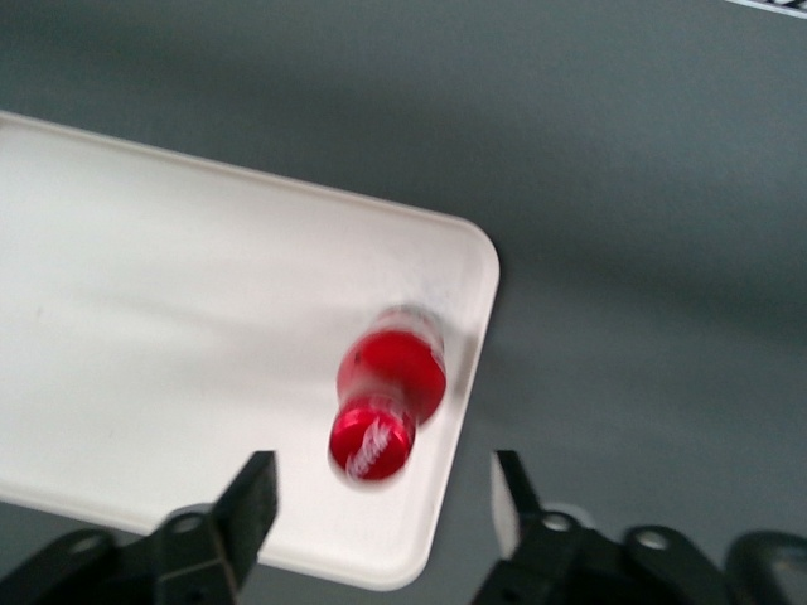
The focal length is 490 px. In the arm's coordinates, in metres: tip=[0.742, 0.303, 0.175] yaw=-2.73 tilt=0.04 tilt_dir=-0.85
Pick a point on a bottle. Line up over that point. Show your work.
Bottle: at (383, 390)
Spot straight below the gripper: (381, 455)
Offset right in the image ≈ -0.001 m
Offset up in the image ≈ 0.018 m
Image right, in the arm's axes = (cos(yaw), sin(yaw)) = (cos(-2.73), sin(-2.73)) = (-0.916, -0.400)
Image up, in the arm's axes = (-sin(yaw), cos(yaw)) = (0.400, -0.916)
Move = offset right × image right + offset up × image up = -0.001 × (-0.916, -0.400) + 0.018 × (0.400, -0.916) = (0.008, -0.016) m
Goal = tip + move = (0.742, 0.303) + (0.008, -0.016) = (0.750, 0.287) m
Length of the move = √(0.008² + (-0.016)²) = 0.018 m
Lined up before the move (within 0.02 m)? 0.018 < 0.02, so yes
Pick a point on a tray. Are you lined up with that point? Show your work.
Tray: at (189, 290)
Spot straight below the gripper: (381, 455)
Offset right in the image ≈ -0.145 m
Offset up in the image ≈ 0.049 m
Image right, in the arm's axes = (cos(yaw), sin(yaw)) = (cos(-2.73), sin(-2.73)) = (-0.916, -0.400)
Image up, in the arm's axes = (-sin(yaw), cos(yaw)) = (0.400, -0.916)
Move = offset right × image right + offset up × image up = -0.145 × (-0.916, -0.400) + 0.049 × (0.400, -0.916) = (0.152, 0.013) m
Goal = tip + move = (0.742, 0.303) + (0.152, 0.013) = (0.894, 0.316) m
Length of the move = √(0.152² + 0.013²) = 0.153 m
Lined up (within 0.02 m)? 0.153 ≥ 0.02, so no
